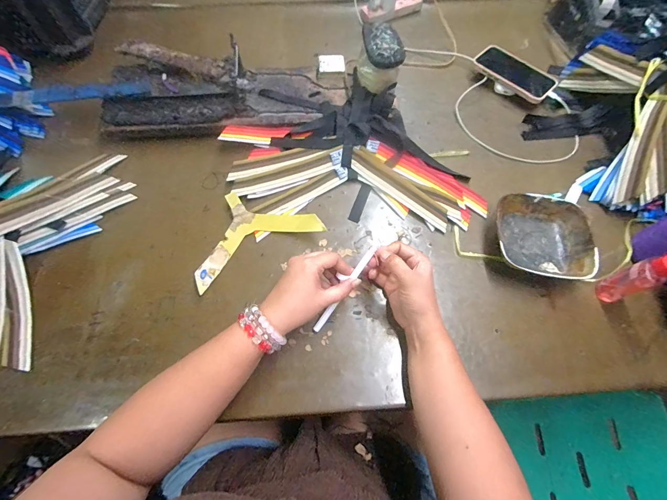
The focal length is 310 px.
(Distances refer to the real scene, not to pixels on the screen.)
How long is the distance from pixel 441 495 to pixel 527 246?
343mm

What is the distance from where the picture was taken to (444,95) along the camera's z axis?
605 mm

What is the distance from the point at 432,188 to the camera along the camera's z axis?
49.9 centimetres

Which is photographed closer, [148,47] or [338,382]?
[338,382]

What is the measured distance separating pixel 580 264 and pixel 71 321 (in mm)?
696

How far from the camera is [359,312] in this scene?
1.378 feet

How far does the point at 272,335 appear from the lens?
0.337m

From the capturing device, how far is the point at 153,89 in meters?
0.529

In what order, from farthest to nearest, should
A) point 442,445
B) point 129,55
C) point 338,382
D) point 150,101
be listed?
point 129,55 → point 150,101 → point 338,382 → point 442,445

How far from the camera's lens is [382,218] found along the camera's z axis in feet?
1.602

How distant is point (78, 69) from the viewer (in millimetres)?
683

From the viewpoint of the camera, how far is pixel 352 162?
0.514 m

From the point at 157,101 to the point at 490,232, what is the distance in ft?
1.941

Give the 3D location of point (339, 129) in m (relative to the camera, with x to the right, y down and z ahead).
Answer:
(0.010, -0.201, 0.519)

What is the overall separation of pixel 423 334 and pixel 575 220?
0.983 ft

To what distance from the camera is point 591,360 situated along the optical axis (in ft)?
1.300

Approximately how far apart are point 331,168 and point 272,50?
1.232 feet

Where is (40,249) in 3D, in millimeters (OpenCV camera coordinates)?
(-433, -1, 459)

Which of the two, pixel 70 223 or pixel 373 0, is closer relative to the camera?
pixel 70 223

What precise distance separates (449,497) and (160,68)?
739 mm

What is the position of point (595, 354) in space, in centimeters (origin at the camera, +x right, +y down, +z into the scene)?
(33.7, 13.4, 40.0)

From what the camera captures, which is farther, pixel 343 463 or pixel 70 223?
pixel 70 223

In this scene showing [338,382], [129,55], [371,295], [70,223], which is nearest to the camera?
[338,382]
